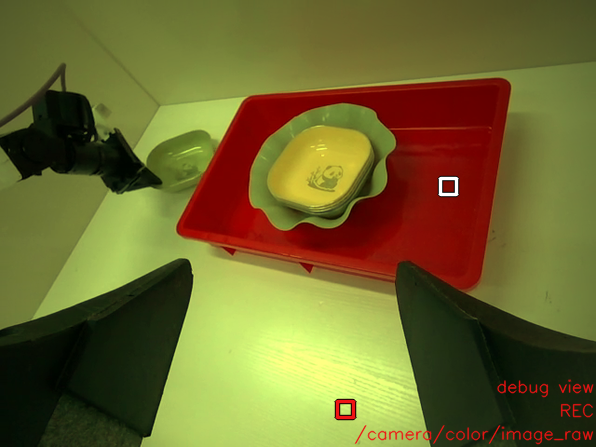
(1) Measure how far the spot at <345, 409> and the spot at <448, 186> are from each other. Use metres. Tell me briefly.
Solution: 0.315 m
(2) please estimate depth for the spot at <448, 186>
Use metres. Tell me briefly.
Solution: 0.501 m, roughly.
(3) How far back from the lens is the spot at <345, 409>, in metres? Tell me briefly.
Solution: 0.417 m from the camera.
